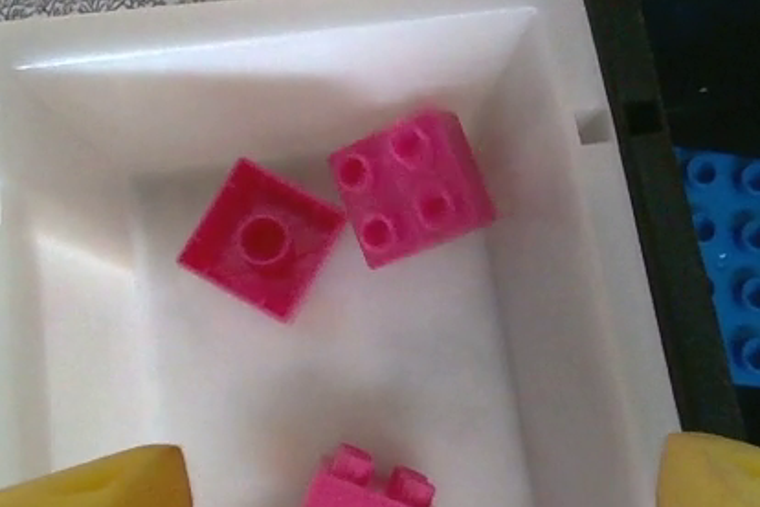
For a 0.021 m opening, is the pink brick at (410, 180) narrow enough?
no
Please compare the white tray at (496, 360) and the pink brick at (410, 180) and say which is nearer to the camera.
the pink brick
